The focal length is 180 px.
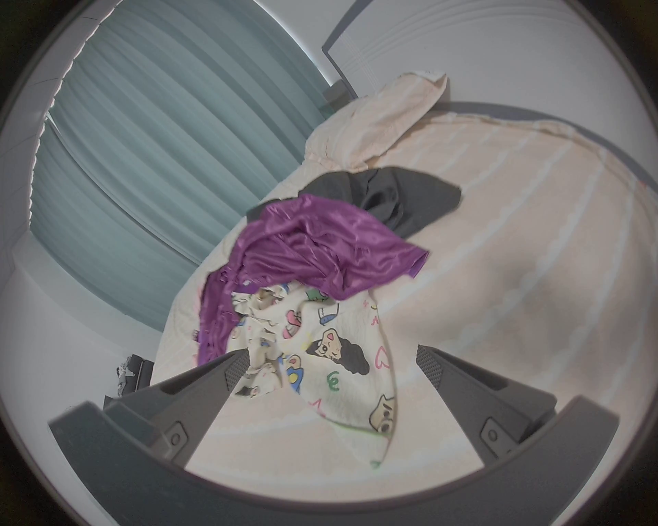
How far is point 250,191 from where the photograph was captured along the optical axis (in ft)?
4.01

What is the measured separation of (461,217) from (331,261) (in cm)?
19.2

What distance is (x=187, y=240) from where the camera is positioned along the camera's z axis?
50.54 inches

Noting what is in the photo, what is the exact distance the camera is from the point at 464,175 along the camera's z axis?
0.767ft

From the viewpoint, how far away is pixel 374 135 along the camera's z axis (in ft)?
1.29

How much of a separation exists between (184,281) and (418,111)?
2195mm

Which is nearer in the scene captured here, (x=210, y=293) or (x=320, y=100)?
(x=210, y=293)

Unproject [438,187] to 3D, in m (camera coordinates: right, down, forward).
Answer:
(0.167, -0.115, 0.231)

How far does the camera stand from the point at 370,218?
0.23m

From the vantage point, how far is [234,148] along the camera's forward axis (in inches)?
39.58

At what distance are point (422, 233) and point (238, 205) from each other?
4.556ft

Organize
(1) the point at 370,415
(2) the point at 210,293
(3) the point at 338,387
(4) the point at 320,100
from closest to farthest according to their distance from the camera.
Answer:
(1) the point at 370,415
(3) the point at 338,387
(2) the point at 210,293
(4) the point at 320,100

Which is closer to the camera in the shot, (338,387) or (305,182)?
(338,387)

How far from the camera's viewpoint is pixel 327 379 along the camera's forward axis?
172 millimetres

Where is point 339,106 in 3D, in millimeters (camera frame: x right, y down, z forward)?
(71, -976, 874)

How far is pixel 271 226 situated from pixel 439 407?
12.07 inches

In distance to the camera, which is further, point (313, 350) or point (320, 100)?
point (320, 100)

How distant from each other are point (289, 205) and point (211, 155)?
1.21m

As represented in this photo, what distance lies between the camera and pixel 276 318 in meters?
0.21

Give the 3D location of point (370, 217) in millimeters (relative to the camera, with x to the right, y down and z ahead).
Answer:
(57, -63, 235)

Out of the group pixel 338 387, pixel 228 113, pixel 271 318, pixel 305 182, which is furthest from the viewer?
pixel 228 113

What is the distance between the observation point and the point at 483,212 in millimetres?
187

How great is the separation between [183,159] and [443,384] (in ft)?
5.21
